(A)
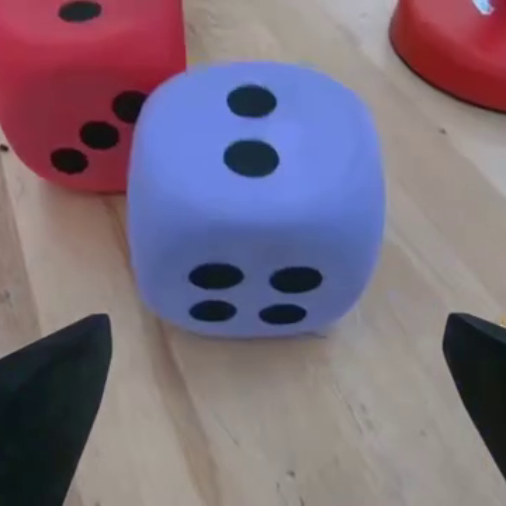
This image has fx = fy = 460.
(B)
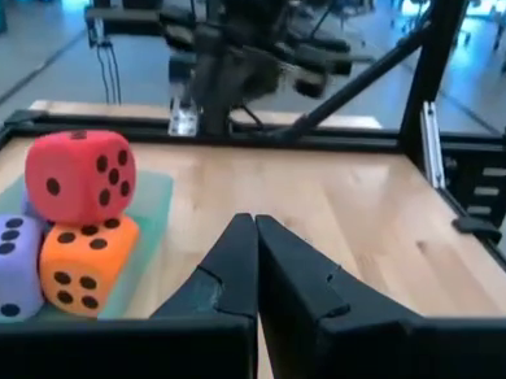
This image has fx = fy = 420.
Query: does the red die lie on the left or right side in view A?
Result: left
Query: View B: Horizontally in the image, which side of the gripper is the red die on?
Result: left
